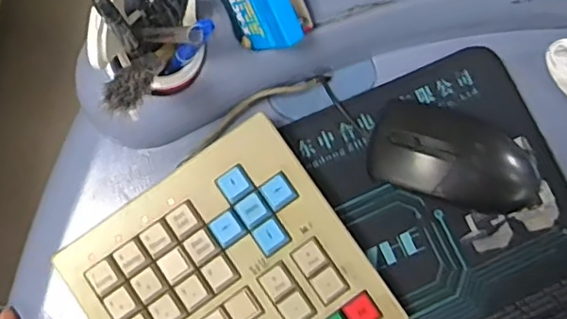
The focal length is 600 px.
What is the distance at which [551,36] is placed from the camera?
424mm

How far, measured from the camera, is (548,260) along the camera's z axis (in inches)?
15.94

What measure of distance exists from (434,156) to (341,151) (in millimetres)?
62

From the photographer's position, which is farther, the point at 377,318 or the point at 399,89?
the point at 399,89

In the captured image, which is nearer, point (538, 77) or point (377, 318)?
point (377, 318)

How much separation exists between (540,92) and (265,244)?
21.8cm

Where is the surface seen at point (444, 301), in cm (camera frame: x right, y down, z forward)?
(10.3, 9.0, 39.8)

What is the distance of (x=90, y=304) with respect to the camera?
0.36 metres

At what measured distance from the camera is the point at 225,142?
0.38 m

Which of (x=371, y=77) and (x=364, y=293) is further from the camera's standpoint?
(x=371, y=77)

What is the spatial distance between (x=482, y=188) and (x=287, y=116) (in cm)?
13.5

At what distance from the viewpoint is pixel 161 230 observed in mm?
368

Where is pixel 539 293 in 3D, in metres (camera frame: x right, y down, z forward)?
(0.166, 0.085, 0.404)

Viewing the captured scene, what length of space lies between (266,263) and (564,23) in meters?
0.27

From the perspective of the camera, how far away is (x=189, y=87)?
381 millimetres

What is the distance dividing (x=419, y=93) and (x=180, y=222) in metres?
0.18

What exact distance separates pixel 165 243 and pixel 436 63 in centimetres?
21.9

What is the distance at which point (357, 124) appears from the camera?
0.41 m

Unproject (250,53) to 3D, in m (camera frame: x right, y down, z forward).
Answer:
(-0.021, -0.068, 0.377)

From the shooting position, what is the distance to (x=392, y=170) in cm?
38.8

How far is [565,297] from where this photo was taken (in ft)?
1.33
